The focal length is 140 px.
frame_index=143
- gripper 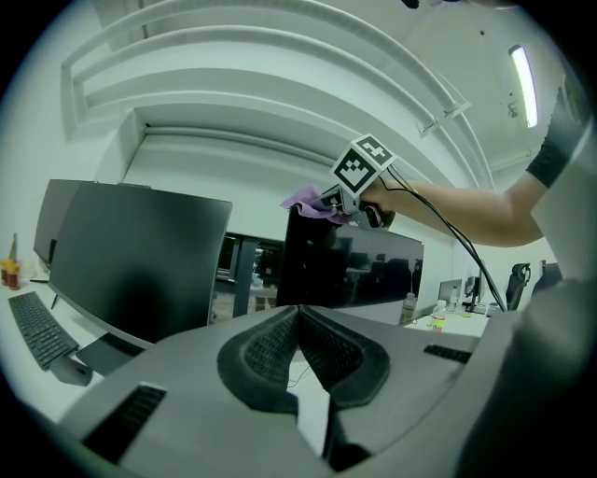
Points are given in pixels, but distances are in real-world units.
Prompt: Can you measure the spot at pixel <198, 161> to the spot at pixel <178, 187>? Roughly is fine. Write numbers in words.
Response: One hundred ninety-nine millimetres

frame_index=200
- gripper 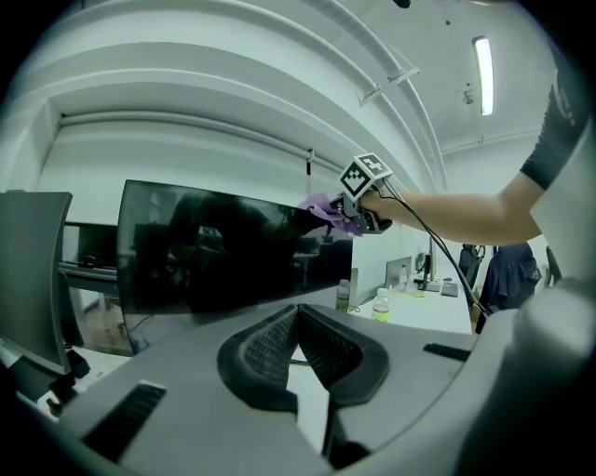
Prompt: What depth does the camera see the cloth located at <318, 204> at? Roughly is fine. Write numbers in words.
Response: Three hundred ninety-nine millimetres

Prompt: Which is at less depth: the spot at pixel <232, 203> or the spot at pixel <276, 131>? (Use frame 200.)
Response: The spot at pixel <232, 203>

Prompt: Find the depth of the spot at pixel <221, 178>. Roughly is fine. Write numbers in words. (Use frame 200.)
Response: Six hundred thirty-three millimetres

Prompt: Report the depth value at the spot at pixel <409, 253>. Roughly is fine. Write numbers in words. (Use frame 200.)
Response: One thousand seven hundred eighty-five millimetres

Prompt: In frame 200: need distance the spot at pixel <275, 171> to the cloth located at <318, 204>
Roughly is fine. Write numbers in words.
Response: Five hundred fifty millimetres

